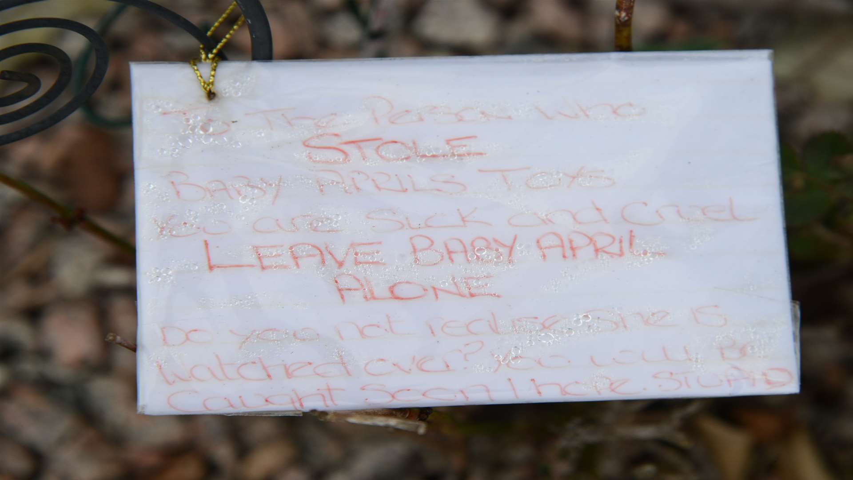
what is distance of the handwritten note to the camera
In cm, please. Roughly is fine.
15 cm from the camera.

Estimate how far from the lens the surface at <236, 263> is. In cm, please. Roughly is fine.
Roughly 15 cm from the viewpoint.

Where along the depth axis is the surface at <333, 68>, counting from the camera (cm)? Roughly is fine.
It's about 15 cm away.

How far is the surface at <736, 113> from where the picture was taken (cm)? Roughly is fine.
The surface at <736, 113> sits about 15 cm away.

